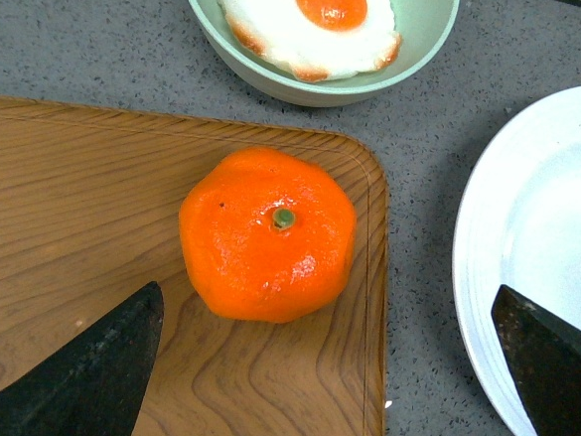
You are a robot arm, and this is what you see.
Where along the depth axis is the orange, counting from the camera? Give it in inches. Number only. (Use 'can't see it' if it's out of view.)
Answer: 5.5
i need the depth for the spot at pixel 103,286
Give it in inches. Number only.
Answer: 7.1
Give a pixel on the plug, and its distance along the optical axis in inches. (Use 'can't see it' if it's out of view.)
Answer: can't see it
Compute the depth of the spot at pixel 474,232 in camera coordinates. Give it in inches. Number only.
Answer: 7.8
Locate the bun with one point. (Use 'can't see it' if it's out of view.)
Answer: can't see it
